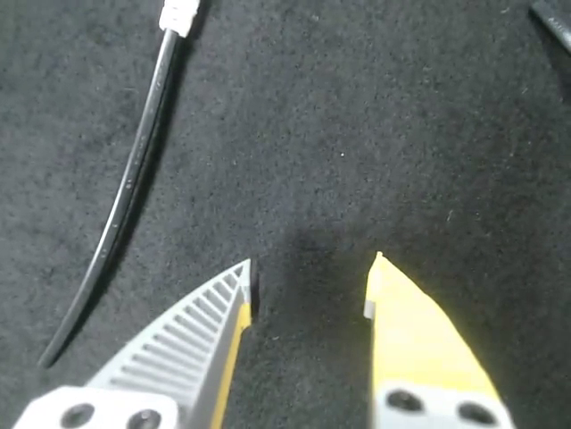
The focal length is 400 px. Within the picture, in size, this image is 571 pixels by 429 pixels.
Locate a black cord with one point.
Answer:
(129,184)

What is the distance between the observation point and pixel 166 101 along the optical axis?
147 mm

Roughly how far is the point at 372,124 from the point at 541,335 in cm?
10.3

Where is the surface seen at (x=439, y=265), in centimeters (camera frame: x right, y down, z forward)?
(6.1, 2.1, 15.2)

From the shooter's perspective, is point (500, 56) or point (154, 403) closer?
point (154, 403)

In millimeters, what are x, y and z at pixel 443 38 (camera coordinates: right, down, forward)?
(61, -62, 148)

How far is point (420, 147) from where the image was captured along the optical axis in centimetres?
14.9

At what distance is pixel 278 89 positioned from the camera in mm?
147

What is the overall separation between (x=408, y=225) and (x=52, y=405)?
0.401ft

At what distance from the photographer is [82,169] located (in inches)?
5.81

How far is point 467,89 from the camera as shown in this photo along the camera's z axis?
149mm

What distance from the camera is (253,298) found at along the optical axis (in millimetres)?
121

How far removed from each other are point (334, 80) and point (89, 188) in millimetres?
97

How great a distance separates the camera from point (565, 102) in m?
0.15

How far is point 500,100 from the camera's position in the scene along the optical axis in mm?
149

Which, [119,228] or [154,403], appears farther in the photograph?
[119,228]

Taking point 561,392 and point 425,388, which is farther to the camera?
point 561,392

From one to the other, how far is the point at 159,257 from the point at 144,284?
0.45 inches
